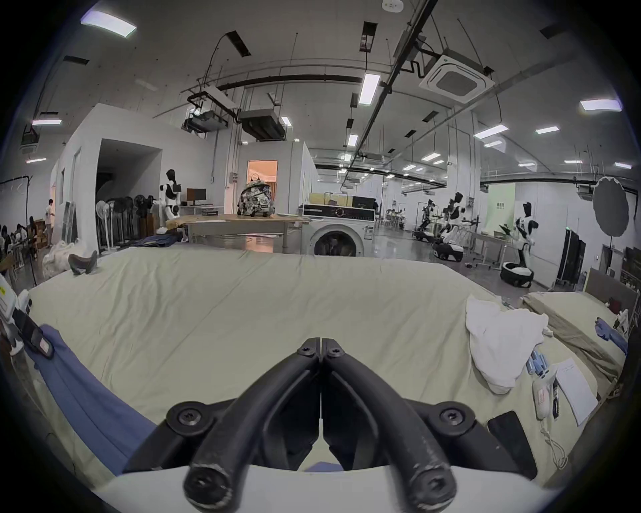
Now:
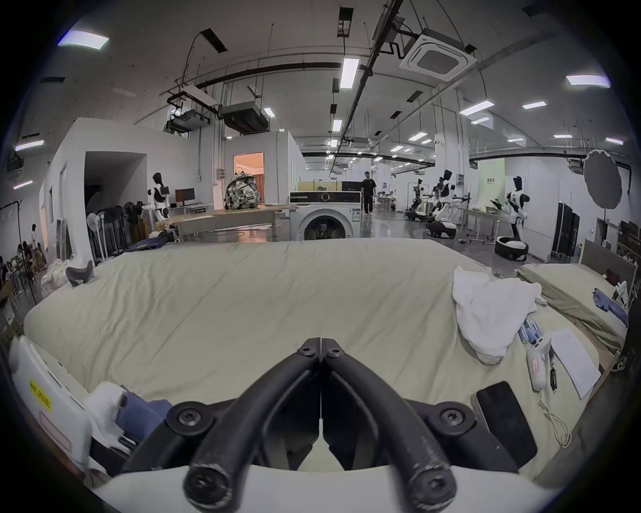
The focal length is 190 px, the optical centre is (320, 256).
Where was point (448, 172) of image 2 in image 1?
[459, 195]
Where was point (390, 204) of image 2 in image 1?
[398, 223]
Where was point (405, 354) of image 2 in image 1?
[423, 384]
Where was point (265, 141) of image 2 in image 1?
[280, 150]
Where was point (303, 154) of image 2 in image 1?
[317, 166]
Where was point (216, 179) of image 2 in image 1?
[228, 183]
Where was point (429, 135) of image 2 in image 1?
[442, 156]
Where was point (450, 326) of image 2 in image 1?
[464, 356]
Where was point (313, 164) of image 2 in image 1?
[325, 177]
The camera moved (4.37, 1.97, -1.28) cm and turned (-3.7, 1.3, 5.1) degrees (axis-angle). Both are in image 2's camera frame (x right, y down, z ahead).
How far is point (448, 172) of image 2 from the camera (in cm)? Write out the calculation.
Same point in image 1: (459, 195)
Lens distortion: too large to triangulate
Depth ~ 335.5 cm
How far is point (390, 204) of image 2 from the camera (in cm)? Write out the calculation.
Same point in image 1: (398, 223)
Lens distortion: small
Without the rotation = (398, 223) rotated by (3.7, -1.3, -5.1) degrees = (390, 204)
Shift in x = 390 - 390 = 0 px, too small to triangulate
Depth ~ 714.8 cm
